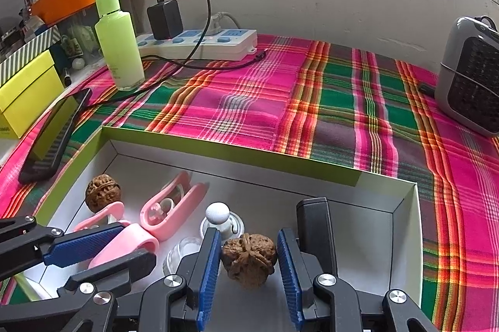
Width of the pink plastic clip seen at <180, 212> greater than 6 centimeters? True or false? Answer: false
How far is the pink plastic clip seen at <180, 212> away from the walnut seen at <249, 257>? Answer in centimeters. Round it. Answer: 6
